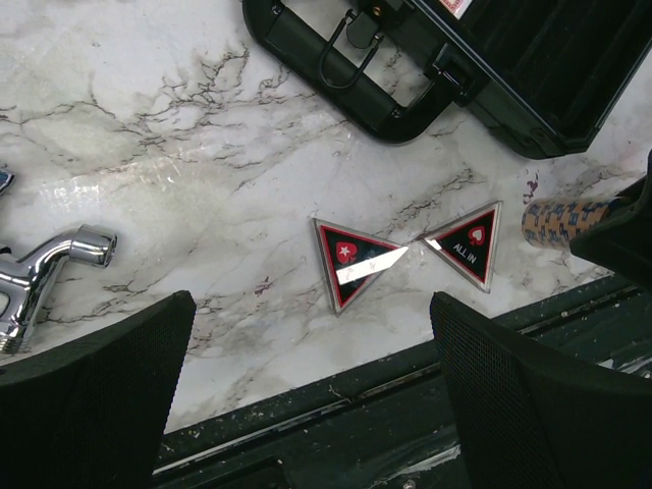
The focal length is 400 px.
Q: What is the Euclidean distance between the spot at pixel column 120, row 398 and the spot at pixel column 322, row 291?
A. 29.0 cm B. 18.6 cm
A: B
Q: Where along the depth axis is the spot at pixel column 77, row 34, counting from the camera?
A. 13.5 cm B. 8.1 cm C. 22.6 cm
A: C
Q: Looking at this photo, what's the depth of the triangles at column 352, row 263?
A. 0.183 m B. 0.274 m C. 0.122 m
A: B
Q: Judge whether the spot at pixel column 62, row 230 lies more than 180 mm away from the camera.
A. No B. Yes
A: B
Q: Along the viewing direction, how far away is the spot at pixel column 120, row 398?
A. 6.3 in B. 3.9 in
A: B
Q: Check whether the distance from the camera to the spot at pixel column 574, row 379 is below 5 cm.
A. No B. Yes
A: A
